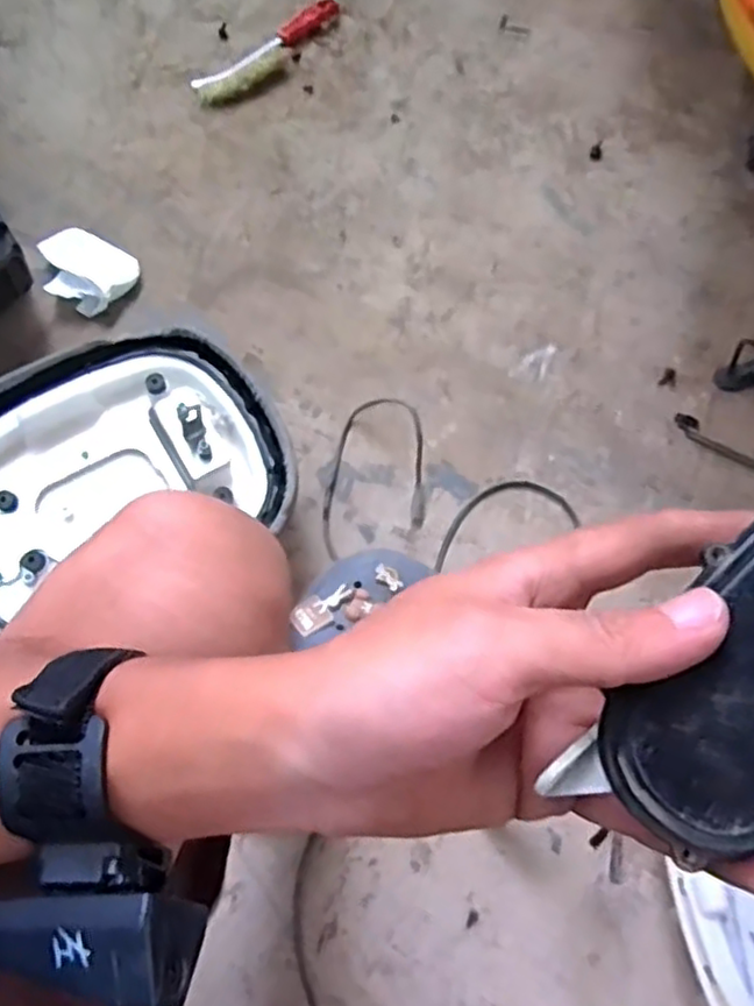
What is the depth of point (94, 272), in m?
0.856
